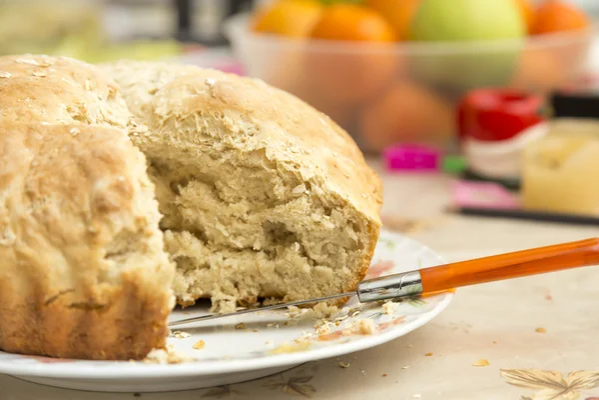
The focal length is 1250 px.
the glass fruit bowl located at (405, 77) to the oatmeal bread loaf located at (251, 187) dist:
28 centimeters
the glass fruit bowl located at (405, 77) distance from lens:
81 centimeters
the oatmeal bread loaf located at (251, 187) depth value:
56 centimeters
